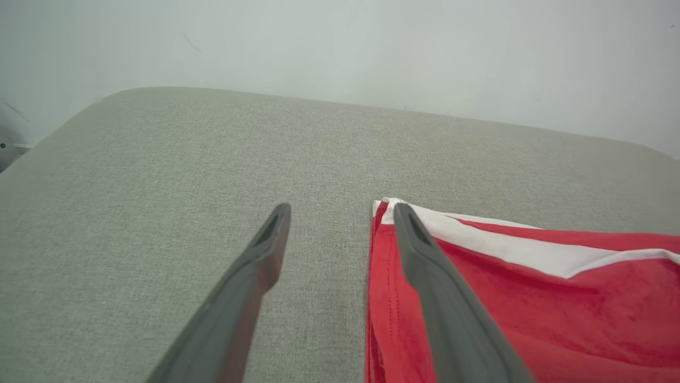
From the viewpoint of this photo, the spot at [614, 45] is 49.1 cm away.
The actual distance between the spot at [57, 326] and the spot at [76, 240] is close to 6.4 cm.
The depth at the spot at [355, 250] is 19.7 cm.
From the viewpoint of this photo, the spot at [104, 82] is 51.2 cm away.
distance from the spot at [355, 250] to the spot at [439, 36] is roughly 47.0 cm
